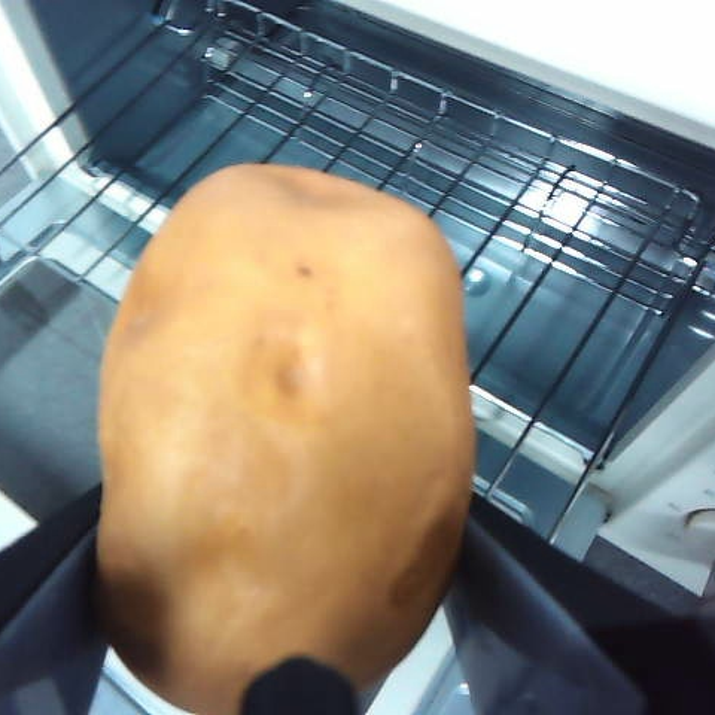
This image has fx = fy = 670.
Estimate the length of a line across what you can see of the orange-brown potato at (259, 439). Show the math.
True size ≈ 5.3 cm
Endpoints: (98, 438), (474, 442)
Size in the image = √((474 - 98)² + (442 - 438)²) = 376 px
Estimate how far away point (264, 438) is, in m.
0.082
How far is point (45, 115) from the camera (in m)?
0.295
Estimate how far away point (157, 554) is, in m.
0.085
